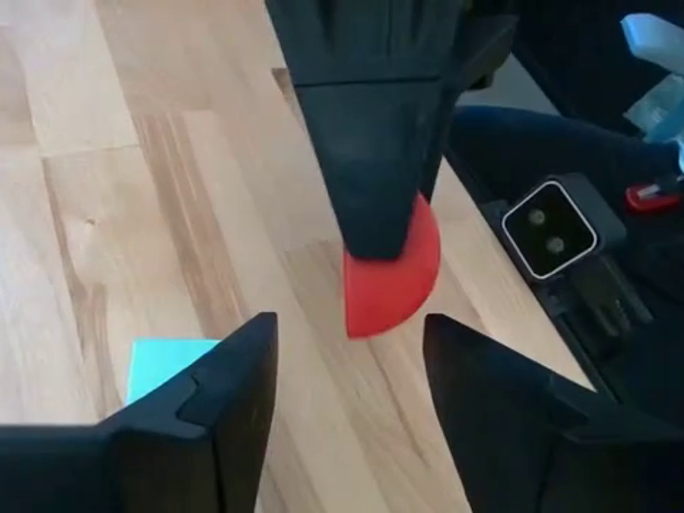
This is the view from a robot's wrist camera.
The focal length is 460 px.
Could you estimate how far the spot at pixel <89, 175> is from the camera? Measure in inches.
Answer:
Its depth is about 8.5 inches.
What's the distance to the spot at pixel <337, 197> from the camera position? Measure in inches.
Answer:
Maybe 3.8 inches.
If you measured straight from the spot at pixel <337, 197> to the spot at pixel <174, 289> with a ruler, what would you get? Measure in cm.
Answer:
13.2 centimetres
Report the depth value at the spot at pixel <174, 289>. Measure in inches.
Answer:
It's roughly 7.9 inches from the lens.
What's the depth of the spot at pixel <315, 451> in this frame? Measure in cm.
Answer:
Estimated at 18.7 centimetres.
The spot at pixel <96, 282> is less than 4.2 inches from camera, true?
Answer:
no
